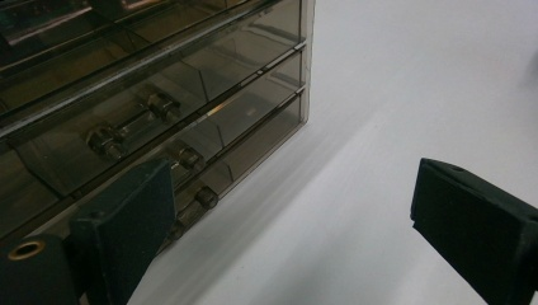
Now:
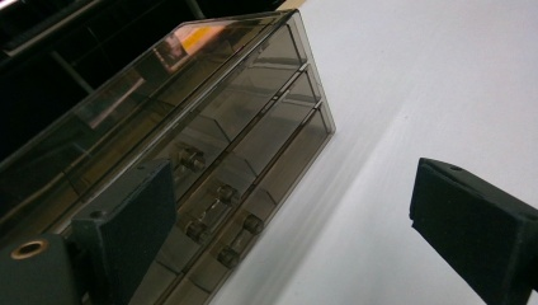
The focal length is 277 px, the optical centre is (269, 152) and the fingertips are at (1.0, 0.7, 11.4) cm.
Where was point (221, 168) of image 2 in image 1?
[190, 128]
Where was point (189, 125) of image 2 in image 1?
[163, 71]
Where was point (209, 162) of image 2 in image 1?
[181, 117]
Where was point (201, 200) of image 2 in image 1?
[156, 156]
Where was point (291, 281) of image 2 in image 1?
[235, 264]
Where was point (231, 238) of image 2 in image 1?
[180, 207]
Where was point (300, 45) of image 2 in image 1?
[304, 21]
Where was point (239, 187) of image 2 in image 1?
[204, 154]
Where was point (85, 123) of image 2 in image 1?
[2, 36]
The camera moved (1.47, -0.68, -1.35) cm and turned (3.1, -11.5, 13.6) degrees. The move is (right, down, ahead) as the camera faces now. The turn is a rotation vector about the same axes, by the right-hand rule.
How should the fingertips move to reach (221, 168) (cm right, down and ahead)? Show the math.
Same point in image 1: (190, 128)
Lens distortion: small
With the camera's turn undone = (190, 128) rotated by (-3.1, 11.5, -13.6) degrees = (246, 156)
Parallax in x = 246 − 221 = 25 px
Pixels from centre = 246 − 269 = -23 px
Depth = (focal length × move right − pixels from centre × move ahead) / parallax = (277 × 1.47 − (-23) × (-1.35)) / 25 = (407.19 − 31.05) / 25 = 376.14 / 25 = 15.0 cm
Right of the camera = (x − centre x) × depth / focal length = (221 − 269) × 15.0 / 277 = -2.6 cm
Down from the camera = (y − centre y) × depth / focal length = (168 − 152) × 15.0 / 277 = 0.9 cm
From the fingertips = (right, down, depth) − fingertips = (-2.6, 0.9, 15.0) − (1.0, 0.7, 11.4) = (-3.6, 0.2, 3.6) cm
Is that point where the fingertips would close? no
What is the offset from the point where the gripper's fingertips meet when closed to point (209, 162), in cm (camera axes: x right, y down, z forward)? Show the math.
Same point in image 1: (181, 117)
Lens distortion: small
With the camera's turn undone = (181, 117) rotated by (-3.1, 11.5, -13.6) degrees = (235, 147)
Parallax in x = 235 − 209 = 26 px
Pixels from centre = 235 − 269 = -34 px
Depth = (focal length × move right − pixels from centre × move ahead) / parallax = (277 × 1.47 − (-34) × (-1.35)) / 26 = (407.19 − 45.9) / 26 = 361.29 / 26 = 13.9 cm
Right of the camera = (x − centre x) × depth / focal length = (209 − 269) × 13.9 / 277 = -3.0 cm
Down from the camera = (y − centre y) × depth / focal length = (162 − 152) × 13.9 / 277 = 0.5 cm
From the fingertips = (right, down, depth) − fingertips = (-3.0, 0.5, 13.9) − (1.0, 0.7, 11.4) = (-4.0, -0.2, 2.5) cm
Is that point where the fingertips would close? no
